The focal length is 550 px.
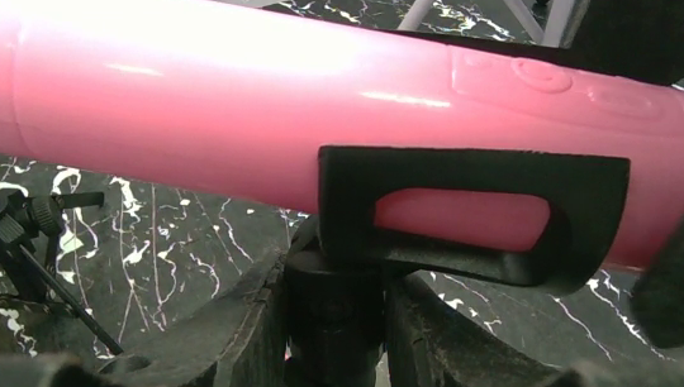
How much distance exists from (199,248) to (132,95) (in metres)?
0.295

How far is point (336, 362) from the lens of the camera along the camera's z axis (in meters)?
0.125

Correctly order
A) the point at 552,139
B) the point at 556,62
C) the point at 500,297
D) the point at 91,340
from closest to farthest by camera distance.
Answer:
the point at 552,139 → the point at 556,62 → the point at 91,340 → the point at 500,297

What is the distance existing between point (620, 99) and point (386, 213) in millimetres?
39

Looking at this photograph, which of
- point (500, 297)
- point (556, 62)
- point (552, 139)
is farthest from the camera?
point (500, 297)

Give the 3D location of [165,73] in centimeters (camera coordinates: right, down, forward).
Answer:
(-2.6, -1.8, 8.1)

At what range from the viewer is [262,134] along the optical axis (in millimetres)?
80

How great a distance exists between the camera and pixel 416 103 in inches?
3.09

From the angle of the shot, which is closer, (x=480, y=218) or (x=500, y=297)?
(x=480, y=218)

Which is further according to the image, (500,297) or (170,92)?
(500,297)

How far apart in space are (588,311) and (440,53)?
0.976 ft

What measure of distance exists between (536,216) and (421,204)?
1.7cm

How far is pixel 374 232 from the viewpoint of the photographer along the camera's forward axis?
86mm

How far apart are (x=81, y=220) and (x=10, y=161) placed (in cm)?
10.0

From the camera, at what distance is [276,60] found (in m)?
0.081

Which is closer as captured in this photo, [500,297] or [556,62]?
[556,62]

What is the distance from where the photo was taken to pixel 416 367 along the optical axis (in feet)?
0.250

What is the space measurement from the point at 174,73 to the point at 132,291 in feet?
0.950

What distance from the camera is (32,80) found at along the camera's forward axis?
3.25 inches

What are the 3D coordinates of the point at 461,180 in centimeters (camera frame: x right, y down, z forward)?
(1.7, -0.2, 7.9)

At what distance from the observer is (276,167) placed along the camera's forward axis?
0.082m

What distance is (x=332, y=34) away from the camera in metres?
0.085

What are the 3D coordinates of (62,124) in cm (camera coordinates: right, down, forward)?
(-4.3, -1.1, 8.4)
